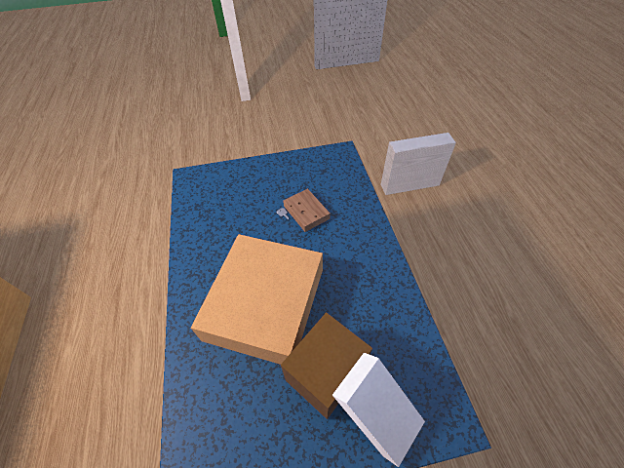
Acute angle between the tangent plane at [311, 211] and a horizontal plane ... 1 degree
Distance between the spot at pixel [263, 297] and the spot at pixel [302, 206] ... 0.305 m
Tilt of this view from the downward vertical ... 37 degrees
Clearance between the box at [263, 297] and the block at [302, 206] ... 0.099 m
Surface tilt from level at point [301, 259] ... 0 degrees
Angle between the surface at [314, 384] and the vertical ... 90 degrees
